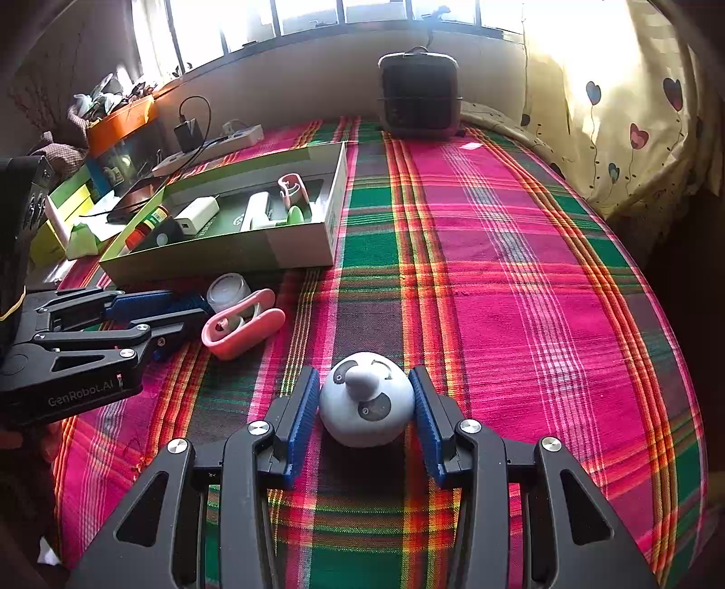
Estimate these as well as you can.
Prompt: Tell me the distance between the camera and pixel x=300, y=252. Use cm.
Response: approx. 17.4 centimeters

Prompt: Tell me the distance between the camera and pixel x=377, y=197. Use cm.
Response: approx. 23.5 centimeters

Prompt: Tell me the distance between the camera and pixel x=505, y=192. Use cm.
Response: approx. 22.9 centimeters

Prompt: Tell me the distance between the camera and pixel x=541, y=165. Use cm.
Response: approx. 28.1 centimeters

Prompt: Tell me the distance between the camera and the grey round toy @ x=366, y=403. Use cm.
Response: approx. 10.0 centimeters

